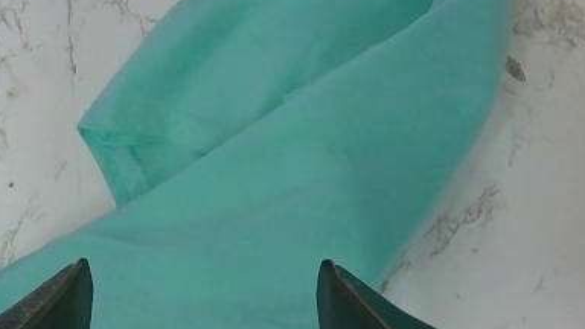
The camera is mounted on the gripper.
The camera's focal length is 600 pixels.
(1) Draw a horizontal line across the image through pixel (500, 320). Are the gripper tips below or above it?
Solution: above
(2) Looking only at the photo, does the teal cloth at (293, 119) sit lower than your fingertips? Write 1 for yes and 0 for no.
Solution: 0
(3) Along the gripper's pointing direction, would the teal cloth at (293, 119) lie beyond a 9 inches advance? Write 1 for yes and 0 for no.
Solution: 0
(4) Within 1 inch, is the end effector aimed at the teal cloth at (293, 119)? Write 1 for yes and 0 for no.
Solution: 0
